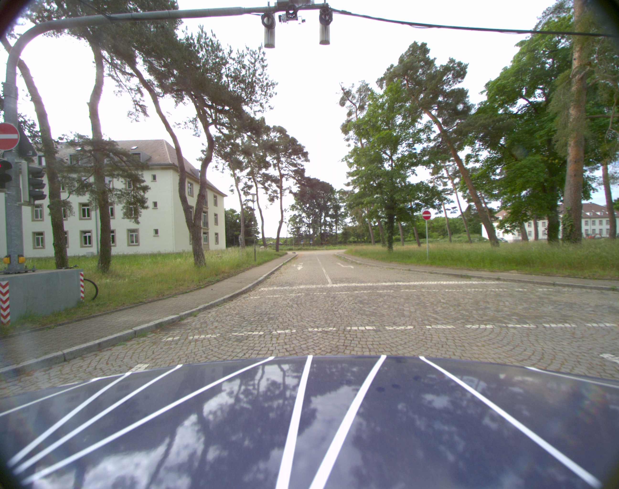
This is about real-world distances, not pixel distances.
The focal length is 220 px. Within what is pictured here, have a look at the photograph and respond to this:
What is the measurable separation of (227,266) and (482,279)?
12.4 metres

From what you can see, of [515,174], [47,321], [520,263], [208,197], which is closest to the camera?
[47,321]

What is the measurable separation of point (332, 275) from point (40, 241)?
130ft

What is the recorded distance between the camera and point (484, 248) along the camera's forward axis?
11452 millimetres

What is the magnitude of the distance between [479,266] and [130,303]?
46.2ft

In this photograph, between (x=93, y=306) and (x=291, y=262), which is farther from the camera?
(x=291, y=262)

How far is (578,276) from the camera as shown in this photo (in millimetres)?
8036

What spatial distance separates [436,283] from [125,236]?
34359 millimetres

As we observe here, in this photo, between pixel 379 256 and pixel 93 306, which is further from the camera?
pixel 379 256

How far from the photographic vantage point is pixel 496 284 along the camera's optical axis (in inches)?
340

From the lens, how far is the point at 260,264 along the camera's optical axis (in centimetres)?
1680

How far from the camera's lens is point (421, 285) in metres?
8.56

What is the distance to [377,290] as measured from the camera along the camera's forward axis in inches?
304

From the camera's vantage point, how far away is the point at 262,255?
1996 cm

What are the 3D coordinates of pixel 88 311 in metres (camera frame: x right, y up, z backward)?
(-5.59, -1.62, -5.46)

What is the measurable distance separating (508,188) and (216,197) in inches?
1611

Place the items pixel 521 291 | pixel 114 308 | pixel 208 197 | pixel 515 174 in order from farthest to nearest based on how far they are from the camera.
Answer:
pixel 208 197 > pixel 515 174 > pixel 521 291 > pixel 114 308

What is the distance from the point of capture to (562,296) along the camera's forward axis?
21.7 feet

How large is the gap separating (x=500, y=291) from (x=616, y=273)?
4.50 m

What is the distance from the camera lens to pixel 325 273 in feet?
41.4

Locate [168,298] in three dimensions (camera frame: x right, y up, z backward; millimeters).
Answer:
(-4442, -1624, -6803)

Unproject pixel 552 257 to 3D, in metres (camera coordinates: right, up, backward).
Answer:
(10.29, -0.43, -9.23)

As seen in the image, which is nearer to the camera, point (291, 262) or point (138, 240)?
point (291, 262)
